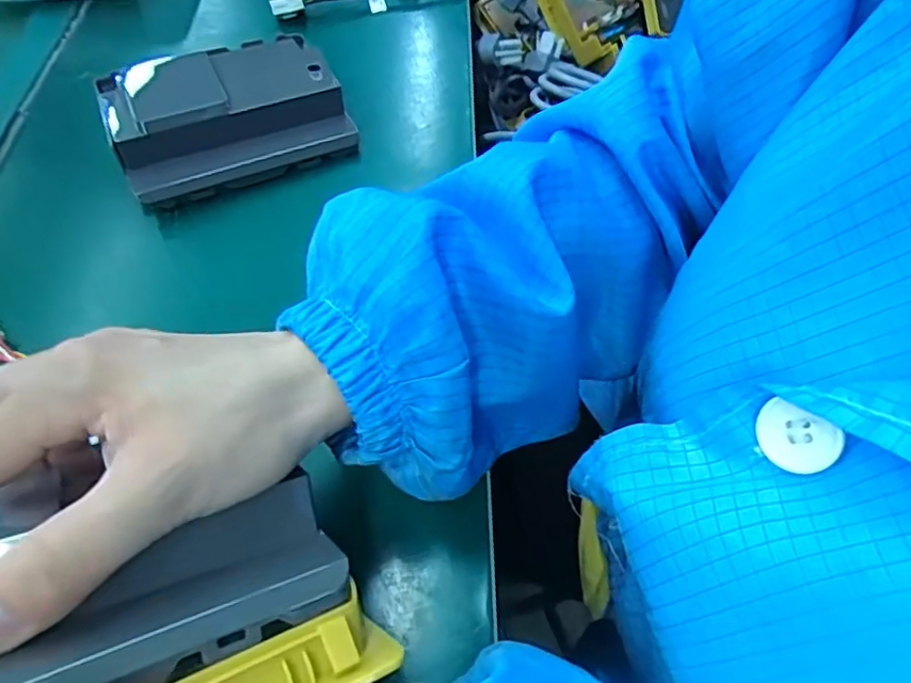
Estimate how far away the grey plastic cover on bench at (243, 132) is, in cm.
37.9
